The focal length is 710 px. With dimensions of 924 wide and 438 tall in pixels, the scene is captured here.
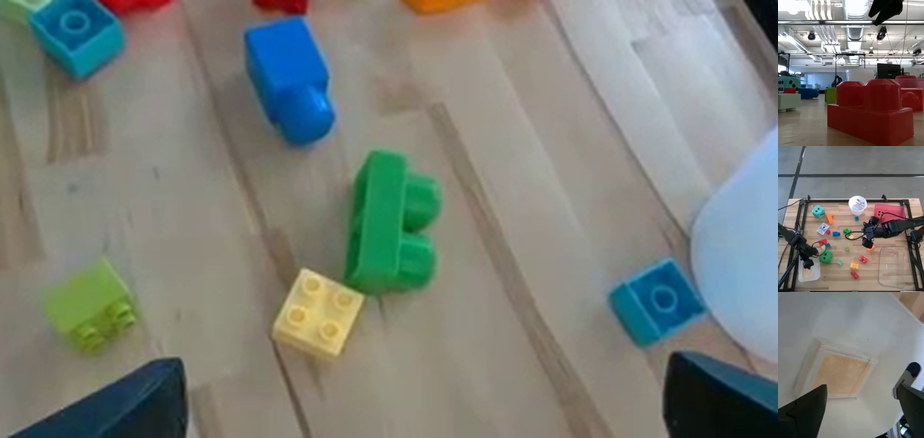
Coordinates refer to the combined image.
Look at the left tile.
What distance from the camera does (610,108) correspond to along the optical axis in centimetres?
42.6

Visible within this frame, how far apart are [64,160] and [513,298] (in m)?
0.233

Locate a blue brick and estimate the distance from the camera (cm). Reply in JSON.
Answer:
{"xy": [285, 75], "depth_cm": 35.9}

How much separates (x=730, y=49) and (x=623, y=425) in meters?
0.261

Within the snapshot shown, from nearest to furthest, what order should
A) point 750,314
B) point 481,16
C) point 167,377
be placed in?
1. point 167,377
2. point 750,314
3. point 481,16

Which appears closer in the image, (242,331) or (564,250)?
(242,331)

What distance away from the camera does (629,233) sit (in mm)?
391

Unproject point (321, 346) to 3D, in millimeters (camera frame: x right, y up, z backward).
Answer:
(-30, -57, -315)

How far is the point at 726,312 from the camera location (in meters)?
0.367

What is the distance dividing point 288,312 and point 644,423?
18.3 centimetres

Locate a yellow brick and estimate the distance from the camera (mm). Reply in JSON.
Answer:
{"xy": [316, 314], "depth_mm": 320}

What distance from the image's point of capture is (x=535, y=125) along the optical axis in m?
0.411

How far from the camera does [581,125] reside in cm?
41.7

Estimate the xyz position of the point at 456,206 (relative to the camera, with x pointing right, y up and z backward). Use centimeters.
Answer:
(3.6, 0.6, -38.0)

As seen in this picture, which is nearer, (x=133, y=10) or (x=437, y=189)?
(x=437, y=189)

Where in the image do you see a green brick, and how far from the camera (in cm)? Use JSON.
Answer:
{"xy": [389, 224], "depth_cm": 33.3}

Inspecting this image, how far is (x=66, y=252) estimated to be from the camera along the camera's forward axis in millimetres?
334

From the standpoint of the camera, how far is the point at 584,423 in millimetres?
341

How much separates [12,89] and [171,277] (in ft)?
0.432

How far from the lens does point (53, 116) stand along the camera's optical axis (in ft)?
1.190
